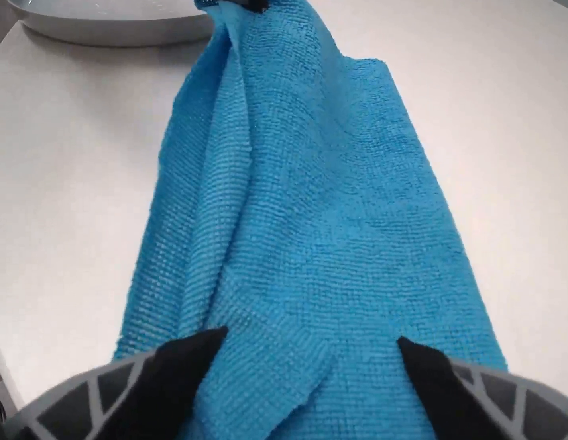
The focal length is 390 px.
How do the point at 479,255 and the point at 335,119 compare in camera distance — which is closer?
the point at 479,255

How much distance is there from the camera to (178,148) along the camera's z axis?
0.546 ft

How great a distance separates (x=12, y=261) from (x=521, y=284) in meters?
0.202

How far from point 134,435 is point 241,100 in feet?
0.420

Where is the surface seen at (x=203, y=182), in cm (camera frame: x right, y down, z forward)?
(-3.2, -1.5, 15.4)

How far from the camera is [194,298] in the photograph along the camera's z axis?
12.3cm

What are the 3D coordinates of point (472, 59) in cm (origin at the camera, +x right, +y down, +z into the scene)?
(16.1, -14.1, 31.9)

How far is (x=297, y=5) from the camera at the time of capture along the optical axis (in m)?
0.194

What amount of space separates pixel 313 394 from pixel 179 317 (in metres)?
0.048

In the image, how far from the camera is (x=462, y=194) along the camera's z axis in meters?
0.193

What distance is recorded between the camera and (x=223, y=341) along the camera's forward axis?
0.116 metres

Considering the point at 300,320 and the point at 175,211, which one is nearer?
the point at 300,320

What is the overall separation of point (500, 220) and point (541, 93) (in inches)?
7.52

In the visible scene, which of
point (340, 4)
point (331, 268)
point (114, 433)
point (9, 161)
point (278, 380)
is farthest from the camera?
point (340, 4)

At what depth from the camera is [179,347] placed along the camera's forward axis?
0.104m

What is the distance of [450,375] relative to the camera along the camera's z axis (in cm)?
9.1

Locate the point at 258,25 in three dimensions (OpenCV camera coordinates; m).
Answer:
(-0.013, -0.094, 0.187)

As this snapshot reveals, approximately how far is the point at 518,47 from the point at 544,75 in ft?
0.183

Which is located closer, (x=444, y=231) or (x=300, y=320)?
(x=300, y=320)

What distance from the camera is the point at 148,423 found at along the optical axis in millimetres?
84

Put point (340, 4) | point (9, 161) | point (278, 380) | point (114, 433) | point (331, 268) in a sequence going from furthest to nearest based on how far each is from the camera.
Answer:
1. point (340, 4)
2. point (9, 161)
3. point (331, 268)
4. point (278, 380)
5. point (114, 433)

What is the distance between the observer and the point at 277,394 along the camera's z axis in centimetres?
10.6

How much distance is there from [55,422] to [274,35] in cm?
17.6
